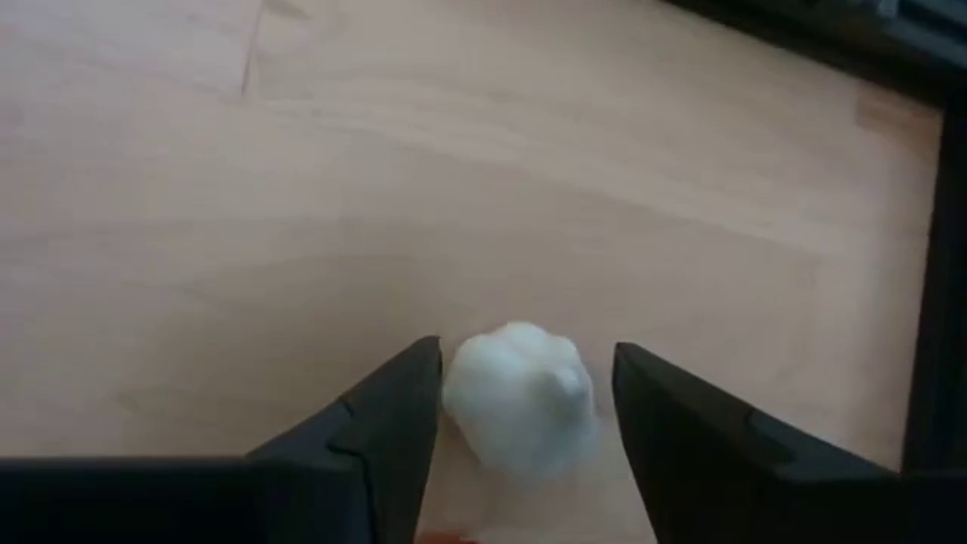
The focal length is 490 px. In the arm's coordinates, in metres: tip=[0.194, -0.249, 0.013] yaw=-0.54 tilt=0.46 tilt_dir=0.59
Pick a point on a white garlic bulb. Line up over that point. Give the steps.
White garlic bulb: at (520, 396)
Spot straight below the gripper: (517, 354)
Error right in the image ≈ 0.000 m
Error up in the image ≈ -0.010 m
Image right, in the arm's axes = (cos(yaw), sin(yaw)) = (cos(-0.54), sin(-0.54)) = (0.858, -0.514)
Image up, in the arm's axes = (-sin(yaw), cos(yaw)) = (0.514, 0.858)
Move = error right × image right + error up × image up = 0.000 × (0.858, -0.514) + (-0.010) × (0.514, 0.858) = (-0.005, -0.009) m
Goal = tip + move = (0.194, -0.249) + (-0.005, -0.009) = (0.189, -0.258) m
Length of the move = √((-0.005)² + (-0.009)²) = 0.010 m
Already lined up (within 0.02 m)? 0.010 < 0.02, so yes
